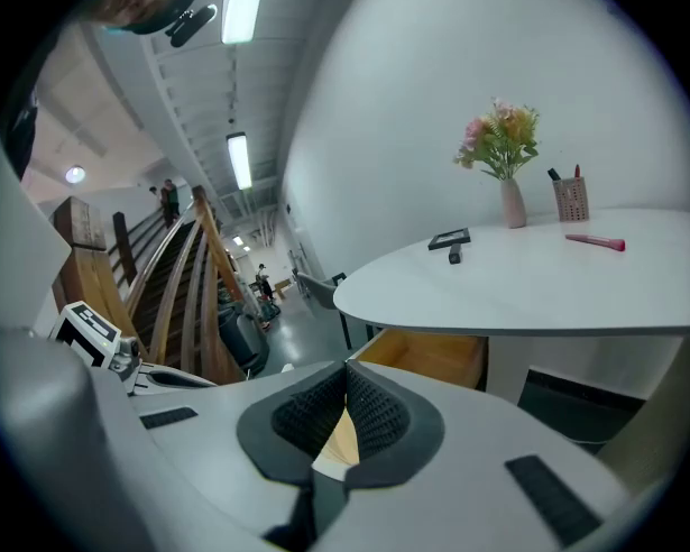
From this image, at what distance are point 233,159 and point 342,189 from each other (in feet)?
5.23

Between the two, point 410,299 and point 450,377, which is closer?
point 410,299

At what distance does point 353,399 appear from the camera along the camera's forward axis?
0.310ft

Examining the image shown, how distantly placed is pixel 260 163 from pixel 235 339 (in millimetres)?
2818

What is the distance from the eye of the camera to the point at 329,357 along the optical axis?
1479 mm

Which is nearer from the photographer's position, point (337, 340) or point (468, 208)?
point (468, 208)

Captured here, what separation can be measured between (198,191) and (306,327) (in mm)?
2533

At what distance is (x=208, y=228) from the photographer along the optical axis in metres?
1.94

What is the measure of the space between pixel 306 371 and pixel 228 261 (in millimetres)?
2642

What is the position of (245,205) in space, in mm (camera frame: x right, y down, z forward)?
(-2333, -1635, 3453)

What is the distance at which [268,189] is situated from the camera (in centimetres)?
329.9

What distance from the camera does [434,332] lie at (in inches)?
6.50

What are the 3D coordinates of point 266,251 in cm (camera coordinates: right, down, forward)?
(-223.9, -68.5, 455.2)

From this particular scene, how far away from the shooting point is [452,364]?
32.2 cm

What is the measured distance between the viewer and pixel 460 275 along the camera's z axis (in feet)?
0.80

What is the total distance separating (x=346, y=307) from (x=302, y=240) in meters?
2.98

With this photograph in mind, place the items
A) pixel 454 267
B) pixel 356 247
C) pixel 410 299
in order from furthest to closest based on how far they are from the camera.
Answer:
pixel 356 247 → pixel 454 267 → pixel 410 299

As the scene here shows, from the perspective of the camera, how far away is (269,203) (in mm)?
3844

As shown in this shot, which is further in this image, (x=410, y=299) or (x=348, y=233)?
(x=348, y=233)

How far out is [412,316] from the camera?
0.646 ft

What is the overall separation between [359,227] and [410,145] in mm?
711

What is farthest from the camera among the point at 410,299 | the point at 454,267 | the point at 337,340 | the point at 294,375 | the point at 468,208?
the point at 337,340

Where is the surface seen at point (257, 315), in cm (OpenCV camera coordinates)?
(-156.2, 71.6, 279.6)
